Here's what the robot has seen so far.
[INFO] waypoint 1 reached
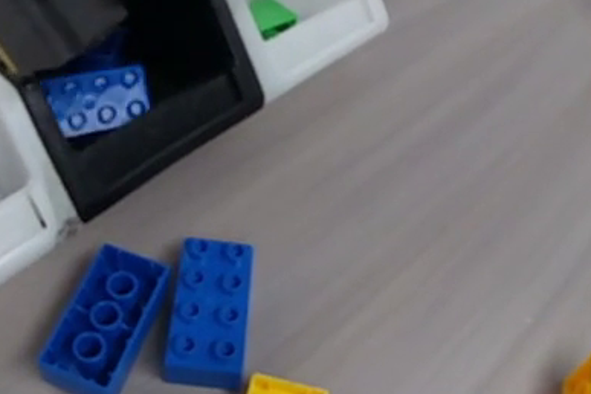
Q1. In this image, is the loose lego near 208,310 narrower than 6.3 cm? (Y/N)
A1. Y.

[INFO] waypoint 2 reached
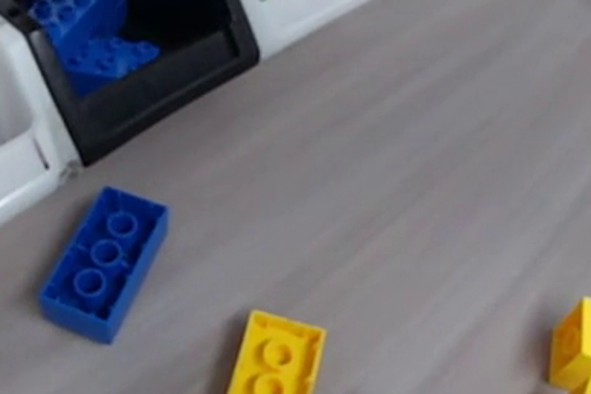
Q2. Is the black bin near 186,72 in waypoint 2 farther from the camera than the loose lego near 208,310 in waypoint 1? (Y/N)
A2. Y.

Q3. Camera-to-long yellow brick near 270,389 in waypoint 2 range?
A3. Approx. 24.7 cm.

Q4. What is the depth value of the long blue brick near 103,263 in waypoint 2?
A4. Approx. 27.4 cm.

